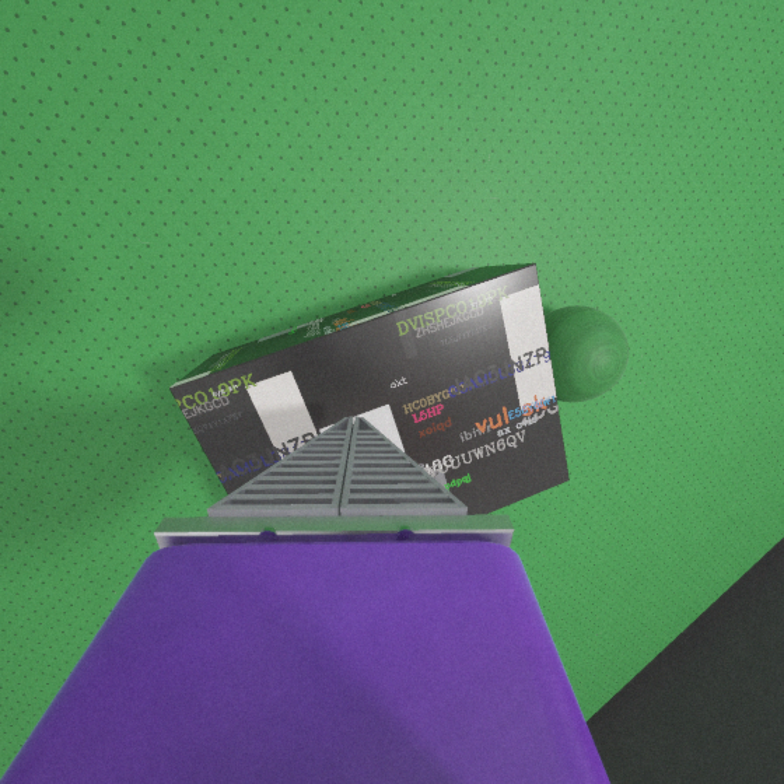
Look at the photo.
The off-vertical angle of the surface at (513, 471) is 90°.
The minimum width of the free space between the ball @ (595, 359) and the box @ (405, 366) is 0.011m.
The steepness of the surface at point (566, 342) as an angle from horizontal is 51°.
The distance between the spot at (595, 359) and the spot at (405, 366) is 0.123m.
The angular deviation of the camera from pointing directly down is 21°.
